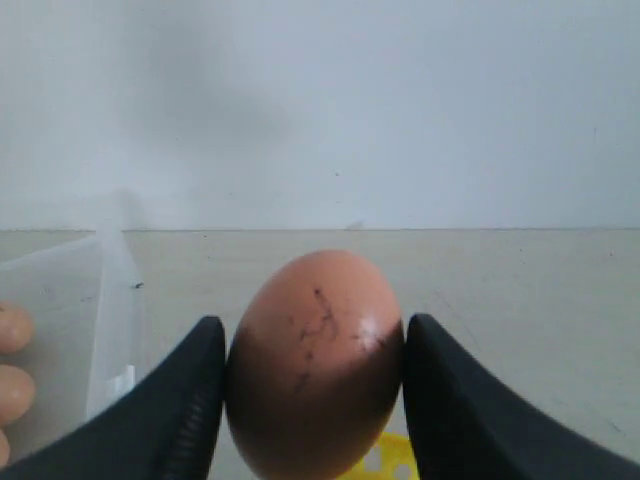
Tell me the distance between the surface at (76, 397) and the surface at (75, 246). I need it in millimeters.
129 millimeters
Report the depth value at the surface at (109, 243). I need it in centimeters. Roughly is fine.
44 centimeters
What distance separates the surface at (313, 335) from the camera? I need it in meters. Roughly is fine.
0.10 meters
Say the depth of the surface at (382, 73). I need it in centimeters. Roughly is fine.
43 centimeters
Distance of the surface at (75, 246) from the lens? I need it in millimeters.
427 millimeters
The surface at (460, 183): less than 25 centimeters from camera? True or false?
False
